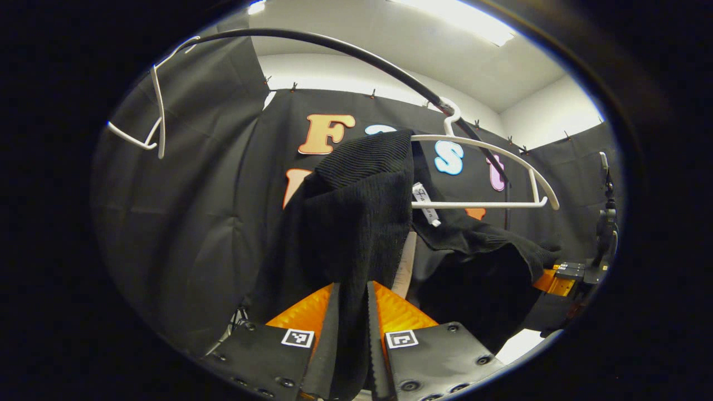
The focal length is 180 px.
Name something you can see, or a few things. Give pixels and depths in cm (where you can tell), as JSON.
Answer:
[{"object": "black knit garment", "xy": [362, 211], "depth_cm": 12.6}, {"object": "white hanger", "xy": [502, 152]}]

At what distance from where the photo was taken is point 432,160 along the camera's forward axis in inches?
34.35

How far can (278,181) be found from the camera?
0.83m

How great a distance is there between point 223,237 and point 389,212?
0.86 m

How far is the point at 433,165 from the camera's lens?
34.22 inches

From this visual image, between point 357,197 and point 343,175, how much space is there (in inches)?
1.03

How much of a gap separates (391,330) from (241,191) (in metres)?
0.95

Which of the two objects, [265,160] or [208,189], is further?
[265,160]

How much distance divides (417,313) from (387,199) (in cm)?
9.1

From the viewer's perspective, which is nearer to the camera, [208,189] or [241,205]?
[208,189]

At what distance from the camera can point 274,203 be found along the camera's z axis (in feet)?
2.69

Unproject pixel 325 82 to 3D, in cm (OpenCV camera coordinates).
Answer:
(-21.6, -100.4, 101.9)

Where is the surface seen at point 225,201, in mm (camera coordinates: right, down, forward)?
(-625, -7, 696)

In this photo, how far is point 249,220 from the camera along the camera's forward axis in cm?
79.1

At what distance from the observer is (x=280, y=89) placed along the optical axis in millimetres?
951

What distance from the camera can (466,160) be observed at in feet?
3.05

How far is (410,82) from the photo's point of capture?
0.605 feet

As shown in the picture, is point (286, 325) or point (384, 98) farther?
point (384, 98)
